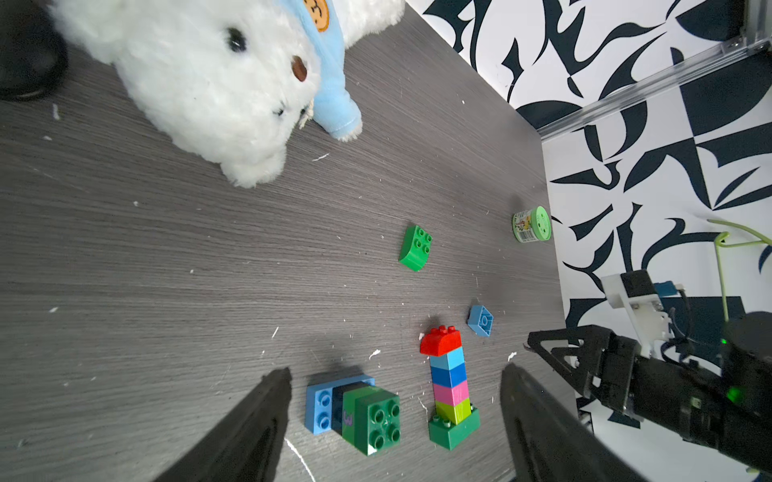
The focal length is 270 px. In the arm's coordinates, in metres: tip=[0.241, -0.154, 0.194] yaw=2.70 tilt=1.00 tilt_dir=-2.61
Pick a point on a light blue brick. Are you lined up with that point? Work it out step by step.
Light blue brick: at (481, 318)
Where the gripper would land, going straight down: (252, 348)
Error right in the picture ~ 0.310 m
Error up in the picture ~ 0.022 m
Picture right, in the arm's axes = (cos(yaw), sin(yaw)) = (cos(2.70), sin(2.70)) = (-0.904, 0.427)
Picture up, in the arm's axes = (-sin(yaw), cos(yaw)) = (-0.427, -0.904)
Move = error right * picture right + error up * picture up = 0.310 * (-0.904, 0.427) + 0.022 * (-0.427, -0.904) = (-0.290, 0.112) m
New position = tip + move = (0.241, -0.154) + (-0.290, 0.112) = (-0.049, -0.042) m
Length of the move = sqrt((-0.290)**2 + 0.112**2) = 0.311 m
Lined up (within 0.02 m)? 0.311 >= 0.02, so no
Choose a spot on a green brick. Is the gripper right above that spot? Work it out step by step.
Green brick: at (416, 245)
Where the gripper would land, going straight down: (252, 348)
Error right in the picture ~ 0.175 m
Error up in the picture ~ 0.107 m
Picture right, in the arm's axes = (cos(yaw), sin(yaw)) = (cos(2.70), sin(2.70)) = (-0.904, 0.427)
Picture up, in the arm's axes = (-sin(yaw), cos(yaw)) = (-0.427, -0.904)
Move = error right * picture right + error up * picture up = 0.175 * (-0.904, 0.427) + 0.107 * (-0.427, -0.904) = (-0.204, -0.022) m
New position = tip + move = (0.241, -0.154) + (-0.204, -0.022) = (0.037, -0.176) m
Length of the move = sqrt((-0.204)**2 + (-0.022)**2) = 0.205 m
Lined up (within 0.02 m)? 0.205 >= 0.02, so no
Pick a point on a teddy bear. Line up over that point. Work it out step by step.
Teddy bear: at (229, 69)
Where the gripper would land, going straight down: (252, 348)
Error right in the picture ~ -0.059 m
Error up in the picture ~ 0.158 m
Picture right, in the arm's axes = (cos(yaw), sin(yaw)) = (cos(2.70), sin(2.70)) = (-0.904, 0.427)
Picture up, in the arm's axes = (-sin(yaw), cos(yaw)) = (-0.427, -0.904)
Move = error right * picture right + error up * picture up = -0.059 * (-0.904, 0.427) + 0.158 * (-0.427, -0.904) = (-0.014, -0.168) m
New position = tip + move = (0.241, -0.154) + (-0.014, -0.168) = (0.227, -0.322) m
Length of the move = sqrt((-0.014)**2 + (-0.168)**2) = 0.169 m
Already lined up (within 0.02 m)? 0.169 >= 0.02, so no
